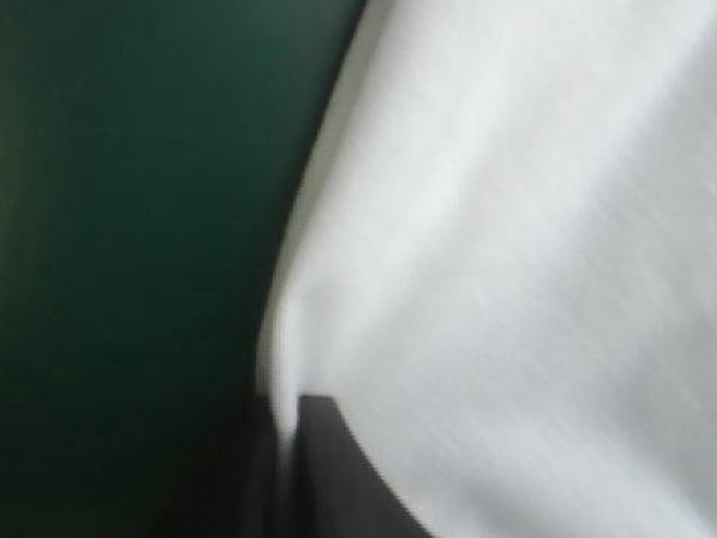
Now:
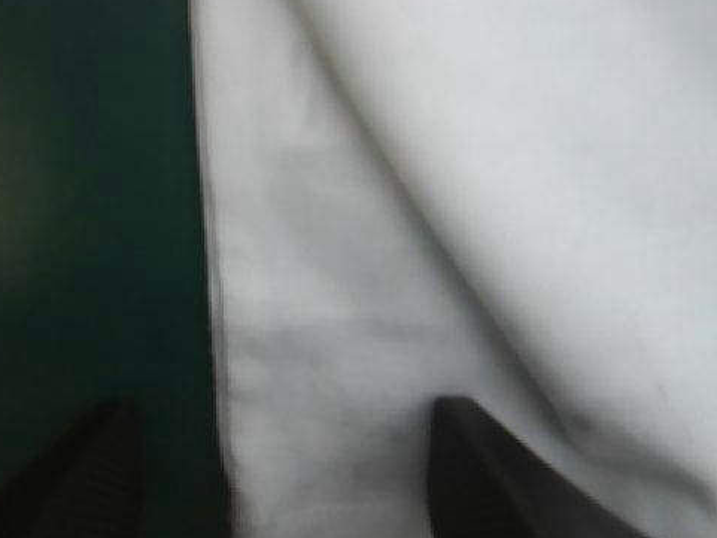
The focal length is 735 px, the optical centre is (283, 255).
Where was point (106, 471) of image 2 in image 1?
on the gripper
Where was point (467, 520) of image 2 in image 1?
on the gripper
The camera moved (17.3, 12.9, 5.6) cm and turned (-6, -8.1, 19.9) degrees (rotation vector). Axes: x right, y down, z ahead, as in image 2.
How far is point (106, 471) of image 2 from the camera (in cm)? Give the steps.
Match in image 1: it moves with the camera, so can't triangulate
Depth ≈ 9.9 cm
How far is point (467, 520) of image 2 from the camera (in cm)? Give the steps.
Match in image 1: it moves with the camera, so can't triangulate
Depth ≈ 10.0 cm
